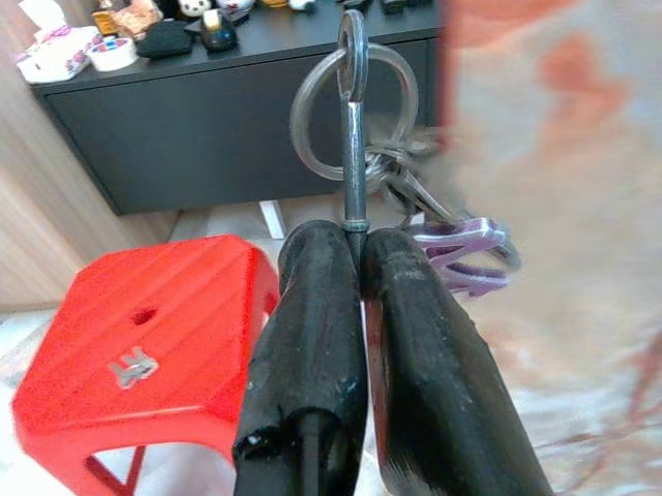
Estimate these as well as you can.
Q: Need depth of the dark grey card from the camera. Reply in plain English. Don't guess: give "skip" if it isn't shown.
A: skip
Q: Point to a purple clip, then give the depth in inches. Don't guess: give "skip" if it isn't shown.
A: (464, 250), 4.7in
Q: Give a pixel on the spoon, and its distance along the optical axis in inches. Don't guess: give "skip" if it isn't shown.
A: skip
